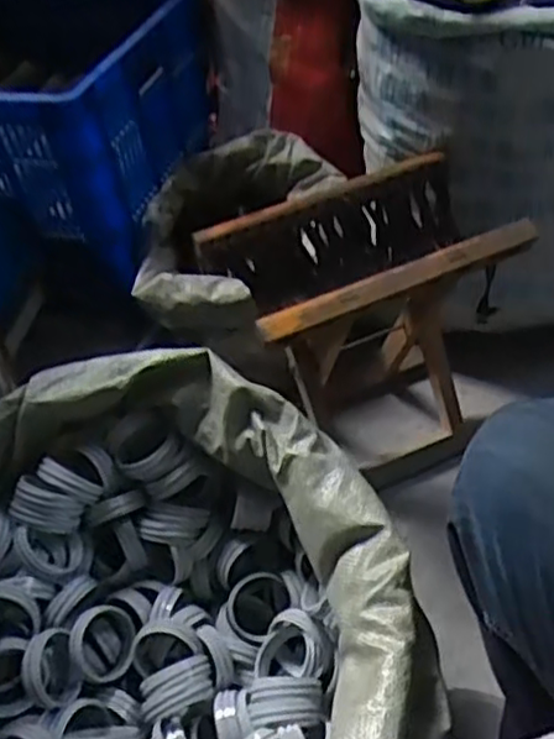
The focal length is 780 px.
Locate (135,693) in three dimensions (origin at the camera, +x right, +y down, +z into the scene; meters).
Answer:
(-0.119, 0.273, 0.654)

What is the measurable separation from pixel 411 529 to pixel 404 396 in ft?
0.749

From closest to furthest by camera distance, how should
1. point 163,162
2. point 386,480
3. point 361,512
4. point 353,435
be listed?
point 361,512 → point 386,480 → point 353,435 → point 163,162

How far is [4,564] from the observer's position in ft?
2.141

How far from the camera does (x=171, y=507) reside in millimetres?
689

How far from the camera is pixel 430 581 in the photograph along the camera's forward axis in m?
0.946

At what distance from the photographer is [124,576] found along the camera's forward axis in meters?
0.698

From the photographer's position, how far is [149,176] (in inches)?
51.24

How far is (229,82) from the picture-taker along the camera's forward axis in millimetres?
1392

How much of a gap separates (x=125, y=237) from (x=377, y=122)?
1.490 feet

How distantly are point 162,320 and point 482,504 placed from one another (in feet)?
2.409

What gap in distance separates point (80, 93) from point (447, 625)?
0.876m

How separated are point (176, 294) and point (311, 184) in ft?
1.085

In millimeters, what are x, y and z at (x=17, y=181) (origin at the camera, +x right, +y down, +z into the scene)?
(-397, -289, 1205)

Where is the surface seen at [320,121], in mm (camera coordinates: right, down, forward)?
(74, -417, 1309)

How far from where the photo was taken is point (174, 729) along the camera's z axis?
61.4cm

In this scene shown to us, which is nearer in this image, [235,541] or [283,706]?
[283,706]

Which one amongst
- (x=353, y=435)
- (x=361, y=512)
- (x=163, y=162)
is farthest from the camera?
(x=163, y=162)

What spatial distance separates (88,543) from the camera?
709 mm

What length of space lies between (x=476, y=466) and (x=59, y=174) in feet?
2.993

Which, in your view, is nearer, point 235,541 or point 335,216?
point 235,541

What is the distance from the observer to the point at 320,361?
98.5 cm

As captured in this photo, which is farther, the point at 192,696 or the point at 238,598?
the point at 238,598
